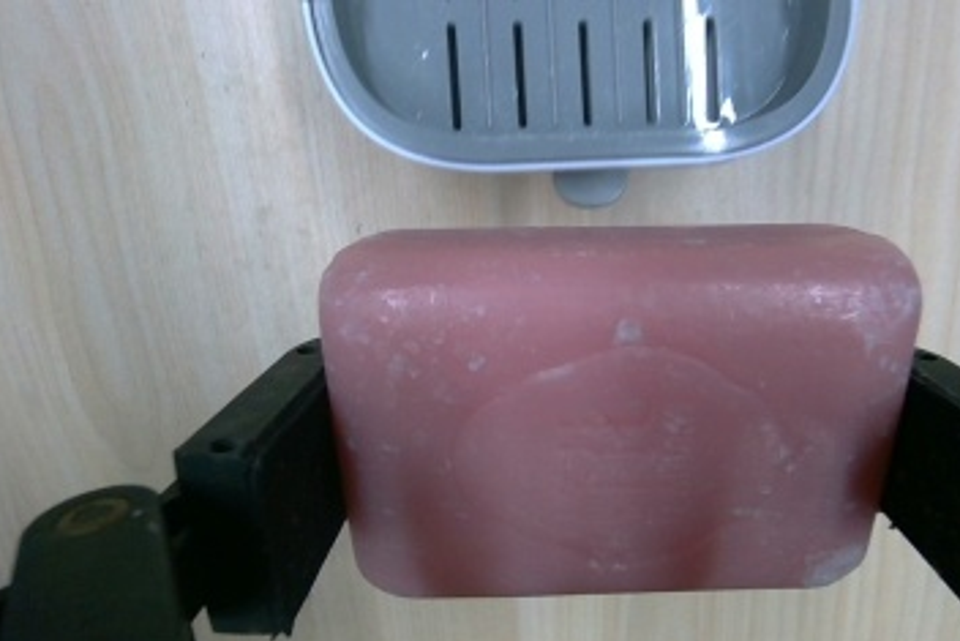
Prompt: To pick up the pink soap bar, how wide is it across?
Response: Best guess: 51 millimeters.

Prompt: The pink soap bar, length end to end?
Response: Somewhere around 74 millimeters.

Prompt: Find the distance between the pink soap bar and the camera.
Response: It's 74 millimeters away.

